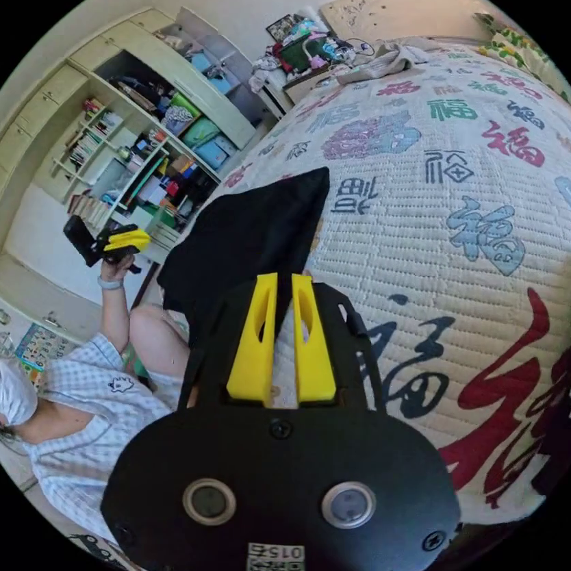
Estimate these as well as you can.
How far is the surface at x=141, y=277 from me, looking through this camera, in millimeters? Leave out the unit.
2214
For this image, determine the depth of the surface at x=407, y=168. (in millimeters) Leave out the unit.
194
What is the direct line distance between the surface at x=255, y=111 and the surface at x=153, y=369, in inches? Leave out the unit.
119.7
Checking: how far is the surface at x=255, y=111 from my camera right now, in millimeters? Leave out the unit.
1994
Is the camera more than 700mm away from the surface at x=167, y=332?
no
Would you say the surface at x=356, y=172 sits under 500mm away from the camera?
yes
